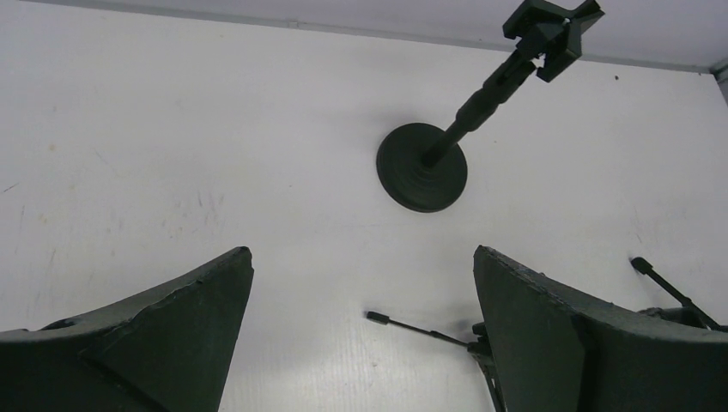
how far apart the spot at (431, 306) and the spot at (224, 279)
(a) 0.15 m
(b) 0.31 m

(b)

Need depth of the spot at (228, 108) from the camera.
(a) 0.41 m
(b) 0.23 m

(a)

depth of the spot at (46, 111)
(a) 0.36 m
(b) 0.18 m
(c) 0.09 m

(a)

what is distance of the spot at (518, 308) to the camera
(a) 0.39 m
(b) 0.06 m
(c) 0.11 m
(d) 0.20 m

(c)

